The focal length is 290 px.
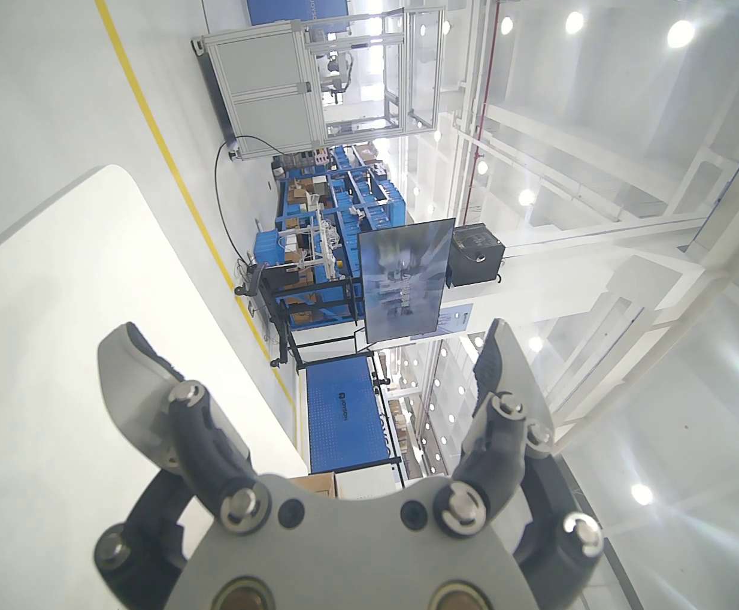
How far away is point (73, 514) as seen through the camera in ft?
0.529

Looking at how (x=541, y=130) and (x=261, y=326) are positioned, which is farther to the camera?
(x=541, y=130)

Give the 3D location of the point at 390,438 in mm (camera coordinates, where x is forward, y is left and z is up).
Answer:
(3407, -249, -1608)

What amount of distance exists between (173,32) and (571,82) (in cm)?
464.3

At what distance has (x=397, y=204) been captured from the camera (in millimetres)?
4002

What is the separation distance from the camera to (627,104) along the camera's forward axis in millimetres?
3322

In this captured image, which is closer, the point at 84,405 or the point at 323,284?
the point at 84,405

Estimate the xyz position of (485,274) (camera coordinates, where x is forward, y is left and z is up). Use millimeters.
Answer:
(3875, -1544, 400)

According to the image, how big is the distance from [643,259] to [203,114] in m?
5.369

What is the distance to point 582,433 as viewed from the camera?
4876mm

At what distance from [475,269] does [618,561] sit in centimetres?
470.9

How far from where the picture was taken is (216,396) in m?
0.404

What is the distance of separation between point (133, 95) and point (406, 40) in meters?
2.591

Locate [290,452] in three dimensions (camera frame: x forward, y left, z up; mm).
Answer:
(768, 218, -408)

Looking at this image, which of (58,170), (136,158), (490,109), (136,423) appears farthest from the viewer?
(490,109)

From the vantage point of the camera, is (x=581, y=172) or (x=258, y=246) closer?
(x=258, y=246)

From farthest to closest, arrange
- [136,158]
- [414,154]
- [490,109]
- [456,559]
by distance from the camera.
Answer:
[414,154], [490,109], [136,158], [456,559]

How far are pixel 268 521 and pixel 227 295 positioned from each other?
7.537ft

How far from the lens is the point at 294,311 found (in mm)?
3117

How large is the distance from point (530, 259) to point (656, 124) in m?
1.990

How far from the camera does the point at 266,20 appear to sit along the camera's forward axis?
3.070m

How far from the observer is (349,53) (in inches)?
113.54

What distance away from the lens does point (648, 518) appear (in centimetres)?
356.4
